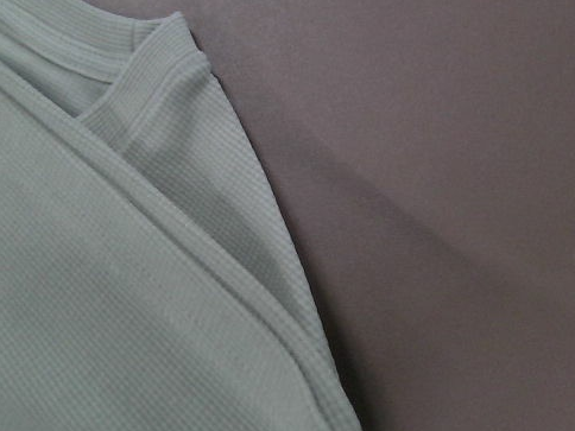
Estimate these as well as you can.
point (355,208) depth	19.0 cm
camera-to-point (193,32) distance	20.5 cm
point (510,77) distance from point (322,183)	7.3 cm
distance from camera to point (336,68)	19.6 cm
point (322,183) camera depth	19.3 cm
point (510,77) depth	18.7 cm
